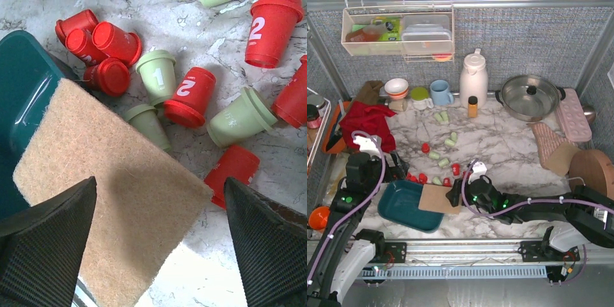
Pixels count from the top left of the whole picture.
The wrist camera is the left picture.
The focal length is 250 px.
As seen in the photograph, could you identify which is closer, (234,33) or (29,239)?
(29,239)

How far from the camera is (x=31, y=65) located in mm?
299

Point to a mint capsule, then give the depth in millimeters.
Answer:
(239, 118), 168 millimeters

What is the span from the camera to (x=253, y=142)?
7.44 inches

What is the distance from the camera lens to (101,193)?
16.2cm

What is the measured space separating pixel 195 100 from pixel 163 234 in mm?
104

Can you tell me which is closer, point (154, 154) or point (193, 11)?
point (154, 154)

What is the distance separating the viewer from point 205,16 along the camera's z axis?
8.86 inches

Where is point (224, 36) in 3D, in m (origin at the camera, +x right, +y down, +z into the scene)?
(0.061, -0.101, 0.213)

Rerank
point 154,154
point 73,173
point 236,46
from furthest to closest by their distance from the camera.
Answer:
point 236,46 → point 73,173 → point 154,154

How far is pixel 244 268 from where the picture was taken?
0.110 m

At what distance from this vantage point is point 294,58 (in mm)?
182

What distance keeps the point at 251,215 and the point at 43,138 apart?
0.165 metres

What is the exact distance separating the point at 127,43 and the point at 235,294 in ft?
0.765

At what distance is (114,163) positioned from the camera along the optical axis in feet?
0.524

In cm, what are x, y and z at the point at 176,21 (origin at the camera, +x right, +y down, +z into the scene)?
(2.2, -12.7, 24.1)

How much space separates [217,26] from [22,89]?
0.797 feet

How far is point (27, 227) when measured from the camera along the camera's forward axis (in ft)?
0.255

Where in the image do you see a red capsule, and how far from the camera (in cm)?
[191,96], 19.0 cm
